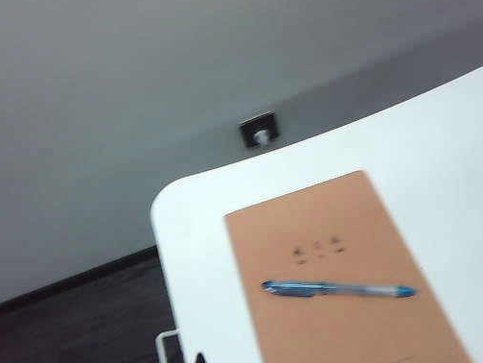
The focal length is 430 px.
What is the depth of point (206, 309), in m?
0.479
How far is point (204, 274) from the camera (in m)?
0.505
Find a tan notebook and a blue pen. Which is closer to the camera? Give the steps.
Tan notebook: pixel (348, 357), depth ≈ 41.2 cm
Blue pen: pixel (277, 287), depth ≈ 46.3 cm
Comparison: 41.2 < 46.3
Closer: tan notebook
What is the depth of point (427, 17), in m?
0.926
